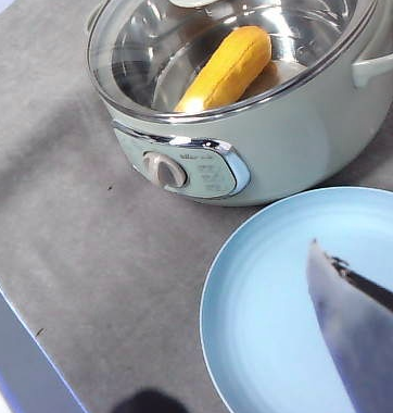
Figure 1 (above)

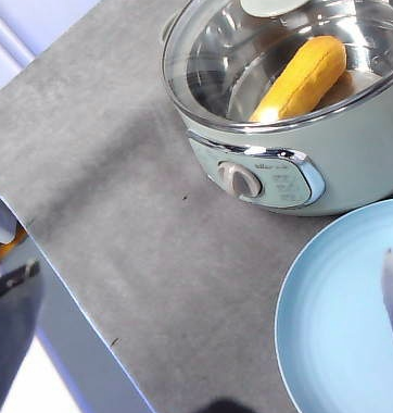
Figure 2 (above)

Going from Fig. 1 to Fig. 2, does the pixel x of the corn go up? yes
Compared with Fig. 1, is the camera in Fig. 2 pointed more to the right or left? left
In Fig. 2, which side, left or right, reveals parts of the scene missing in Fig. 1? left
